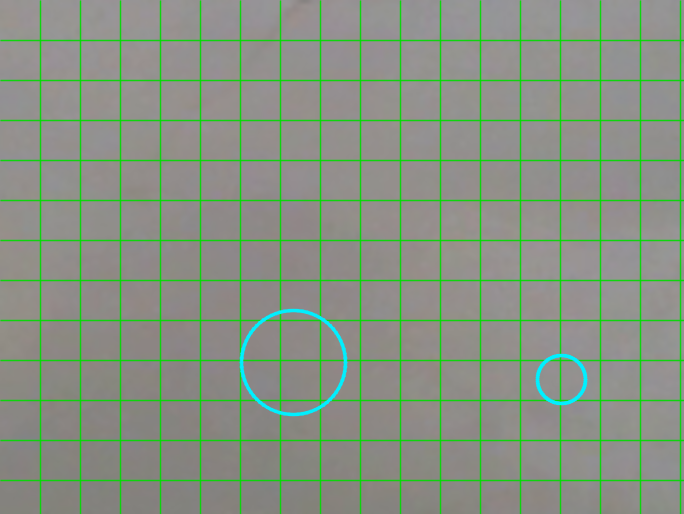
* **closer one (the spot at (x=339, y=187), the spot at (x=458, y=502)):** spot at (x=458, y=502)
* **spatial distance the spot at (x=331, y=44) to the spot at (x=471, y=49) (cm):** 4.9
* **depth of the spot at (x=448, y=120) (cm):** 28.9
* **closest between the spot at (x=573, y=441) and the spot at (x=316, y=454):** spot at (x=573, y=441)
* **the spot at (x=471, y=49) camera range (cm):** 29.0
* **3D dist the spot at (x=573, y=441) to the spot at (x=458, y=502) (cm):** 3.5
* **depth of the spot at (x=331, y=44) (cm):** 31.7
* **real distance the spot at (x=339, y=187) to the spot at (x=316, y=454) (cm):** 8.0
